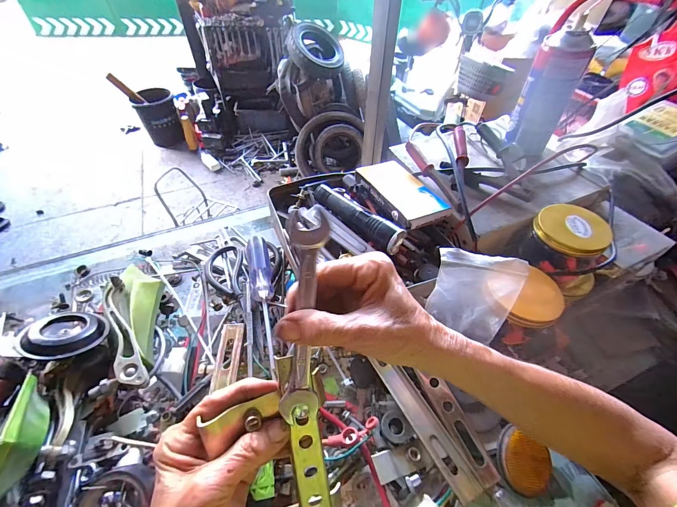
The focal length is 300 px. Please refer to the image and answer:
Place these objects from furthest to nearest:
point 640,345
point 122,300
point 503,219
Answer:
point 640,345 > point 503,219 > point 122,300

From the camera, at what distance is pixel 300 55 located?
209.2 cm

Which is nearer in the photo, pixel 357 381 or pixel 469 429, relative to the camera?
pixel 469 429

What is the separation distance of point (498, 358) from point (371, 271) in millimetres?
118

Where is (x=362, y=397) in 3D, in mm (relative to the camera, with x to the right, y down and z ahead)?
(26, 153, 320)

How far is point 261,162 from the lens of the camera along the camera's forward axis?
2375 millimetres

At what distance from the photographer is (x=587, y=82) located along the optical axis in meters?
1.064

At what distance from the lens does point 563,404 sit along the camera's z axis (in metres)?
0.236

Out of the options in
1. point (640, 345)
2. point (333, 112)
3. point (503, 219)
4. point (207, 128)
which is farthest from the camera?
point (207, 128)

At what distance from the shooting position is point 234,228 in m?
0.485

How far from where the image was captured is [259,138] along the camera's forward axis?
98.33 inches

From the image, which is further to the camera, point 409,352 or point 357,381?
point 357,381

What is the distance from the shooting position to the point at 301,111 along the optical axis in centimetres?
223.8

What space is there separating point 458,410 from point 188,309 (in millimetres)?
333

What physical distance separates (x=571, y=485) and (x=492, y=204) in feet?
1.086

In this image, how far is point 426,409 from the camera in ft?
0.979

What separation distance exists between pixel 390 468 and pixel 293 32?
8.615ft

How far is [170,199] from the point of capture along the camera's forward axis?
202.8 cm

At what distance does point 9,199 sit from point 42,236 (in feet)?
1.487

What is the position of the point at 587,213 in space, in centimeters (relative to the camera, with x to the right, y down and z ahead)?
(31.7, -5.1, 38.3)

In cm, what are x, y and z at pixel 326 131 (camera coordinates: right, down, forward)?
(-8.9, -87.3, 214.4)

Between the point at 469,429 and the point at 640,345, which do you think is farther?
the point at 640,345

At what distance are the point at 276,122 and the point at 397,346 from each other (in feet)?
8.629
